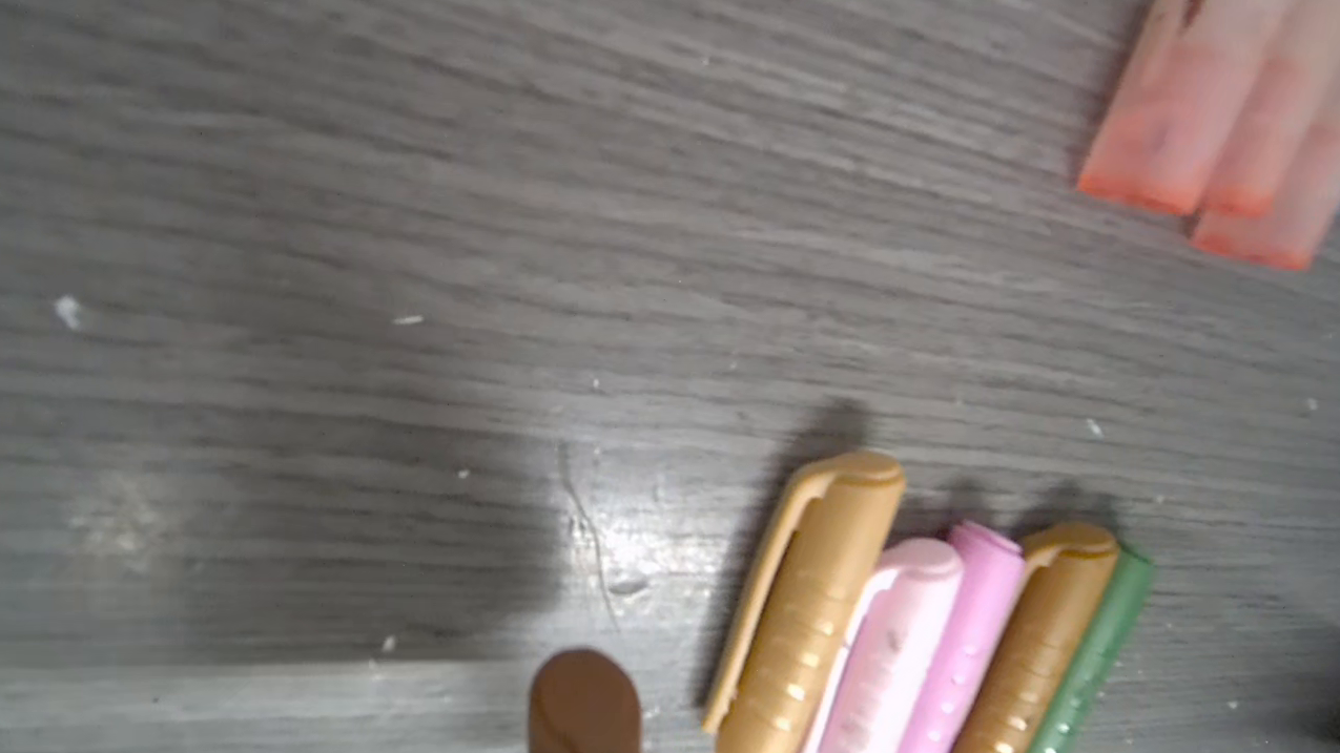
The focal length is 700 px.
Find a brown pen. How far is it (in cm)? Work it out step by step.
Position in the image: (838, 510)
Edge pixels: (743, 591), (846, 632)
Apparent size = sqrt((846 - 743)^2 + (632 - 591)^2) = 111 px
Real size ≈ 1.8 cm
Distance = focal length * real size / apparent size = 700 * 1.8 / 111 = 11.4 cm
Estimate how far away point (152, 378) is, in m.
0.084
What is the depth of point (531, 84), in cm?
8.4
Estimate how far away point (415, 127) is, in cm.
8.2
